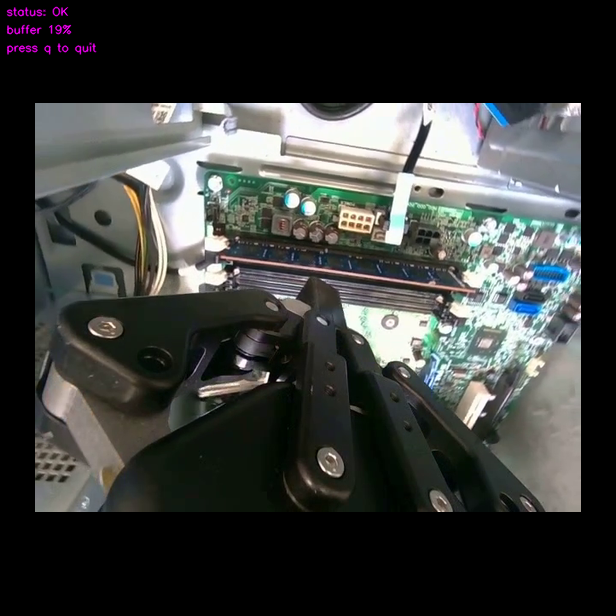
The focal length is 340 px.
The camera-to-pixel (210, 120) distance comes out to 17.2 centimetres.
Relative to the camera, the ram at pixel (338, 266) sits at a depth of 17.8 centimetres.
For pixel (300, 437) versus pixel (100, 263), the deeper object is pixel (100, 263).
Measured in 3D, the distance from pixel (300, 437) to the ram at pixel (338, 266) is 12.3 centimetres.
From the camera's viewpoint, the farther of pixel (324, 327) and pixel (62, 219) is pixel (62, 219).
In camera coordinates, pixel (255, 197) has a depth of 18.8 centimetres.
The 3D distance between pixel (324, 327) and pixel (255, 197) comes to 10.6 centimetres.
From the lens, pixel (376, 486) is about 6.9 centimetres away.
